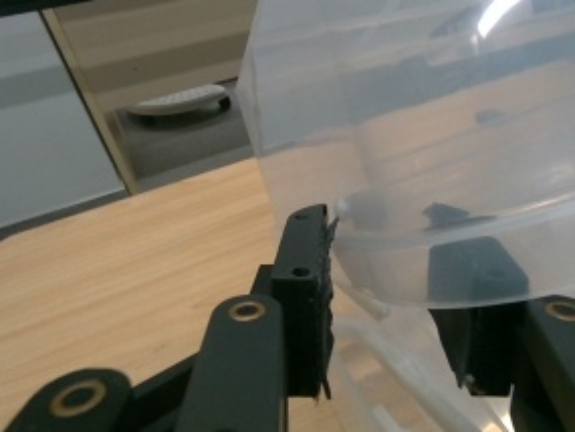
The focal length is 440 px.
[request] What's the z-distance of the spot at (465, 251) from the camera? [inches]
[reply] 3.0
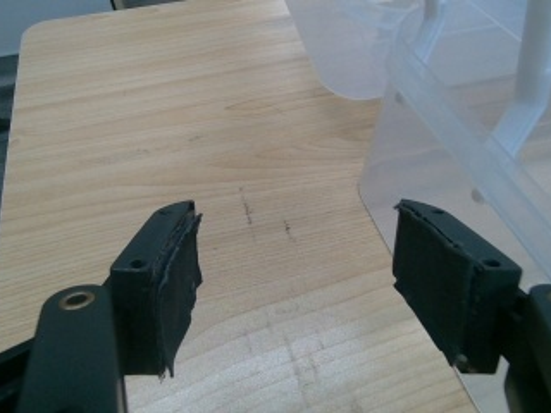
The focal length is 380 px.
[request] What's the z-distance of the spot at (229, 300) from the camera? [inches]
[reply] 7.9
